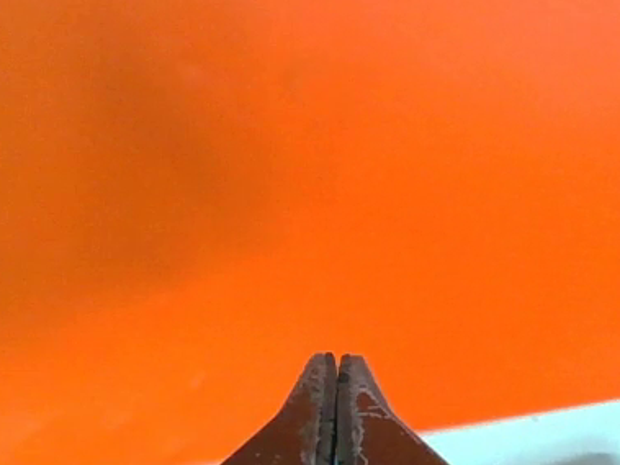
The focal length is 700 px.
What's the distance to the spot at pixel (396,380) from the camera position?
The camera is 224 mm from the spot at pixel (396,380).
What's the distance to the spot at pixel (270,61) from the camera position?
The camera is 214 mm from the spot at pixel (270,61).
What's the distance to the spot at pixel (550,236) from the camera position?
The camera is 233 mm from the spot at pixel (550,236).
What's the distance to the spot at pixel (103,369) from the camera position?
The camera is 208 mm from the spot at pixel (103,369).
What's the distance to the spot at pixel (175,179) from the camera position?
The camera is 209 mm from the spot at pixel (175,179).
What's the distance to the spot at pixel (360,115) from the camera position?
The camera is 218 mm from the spot at pixel (360,115).
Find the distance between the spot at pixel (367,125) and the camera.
The camera is 218 mm from the spot at pixel (367,125).
